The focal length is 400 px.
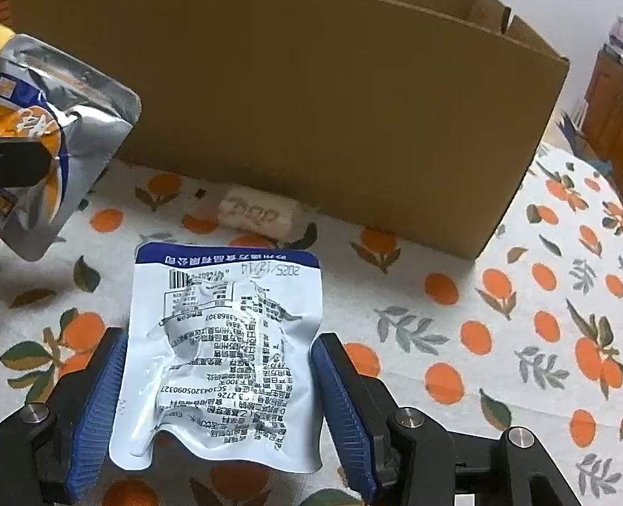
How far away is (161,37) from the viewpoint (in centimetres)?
16.1

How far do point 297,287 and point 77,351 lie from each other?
0.098 m

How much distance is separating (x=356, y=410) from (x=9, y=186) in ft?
0.436

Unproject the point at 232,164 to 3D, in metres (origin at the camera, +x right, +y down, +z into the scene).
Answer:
(-0.043, -0.049, 0.212)

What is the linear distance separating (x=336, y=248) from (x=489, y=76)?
11.4cm

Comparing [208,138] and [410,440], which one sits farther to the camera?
[208,138]

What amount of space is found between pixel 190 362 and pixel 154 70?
0.492 feet

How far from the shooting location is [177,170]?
22.6cm

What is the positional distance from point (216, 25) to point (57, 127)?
0.082 metres

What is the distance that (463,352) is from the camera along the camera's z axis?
0.177m

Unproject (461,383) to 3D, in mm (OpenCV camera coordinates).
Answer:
(70, 58, 165)

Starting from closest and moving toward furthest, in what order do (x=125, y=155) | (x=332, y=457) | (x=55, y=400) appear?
(x=55, y=400), (x=332, y=457), (x=125, y=155)

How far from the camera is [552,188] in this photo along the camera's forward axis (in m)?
0.290

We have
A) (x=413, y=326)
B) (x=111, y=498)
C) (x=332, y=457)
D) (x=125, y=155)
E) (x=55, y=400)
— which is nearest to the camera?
(x=55, y=400)

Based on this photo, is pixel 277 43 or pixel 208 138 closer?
pixel 277 43

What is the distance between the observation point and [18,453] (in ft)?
0.172

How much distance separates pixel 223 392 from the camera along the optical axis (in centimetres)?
9.9

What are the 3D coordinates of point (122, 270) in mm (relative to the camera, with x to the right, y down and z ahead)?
(-90, 9, 176)

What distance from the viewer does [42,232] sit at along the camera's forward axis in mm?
135

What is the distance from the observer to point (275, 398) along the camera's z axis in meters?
0.102

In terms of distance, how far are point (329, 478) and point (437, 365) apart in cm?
7.0

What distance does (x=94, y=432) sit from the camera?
7.3cm

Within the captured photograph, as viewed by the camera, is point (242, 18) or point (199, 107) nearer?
point (242, 18)
